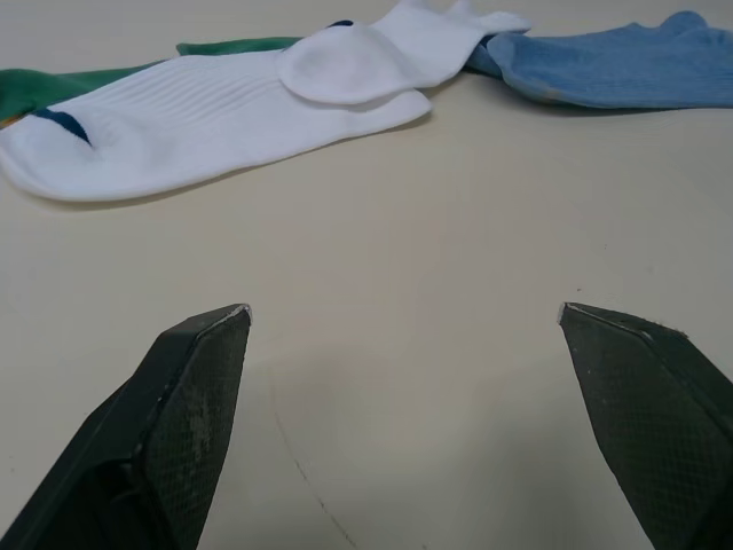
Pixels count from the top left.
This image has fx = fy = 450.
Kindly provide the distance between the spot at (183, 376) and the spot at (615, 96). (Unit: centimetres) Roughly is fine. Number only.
31
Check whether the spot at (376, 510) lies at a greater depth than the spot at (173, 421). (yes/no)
Yes
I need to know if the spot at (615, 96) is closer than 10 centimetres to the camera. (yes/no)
No
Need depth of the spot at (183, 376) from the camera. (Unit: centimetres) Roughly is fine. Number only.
7
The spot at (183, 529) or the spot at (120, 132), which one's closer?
spot at (183, 529)
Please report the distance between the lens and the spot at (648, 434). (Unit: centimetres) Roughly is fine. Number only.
7
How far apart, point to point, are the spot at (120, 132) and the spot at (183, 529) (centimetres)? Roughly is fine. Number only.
20
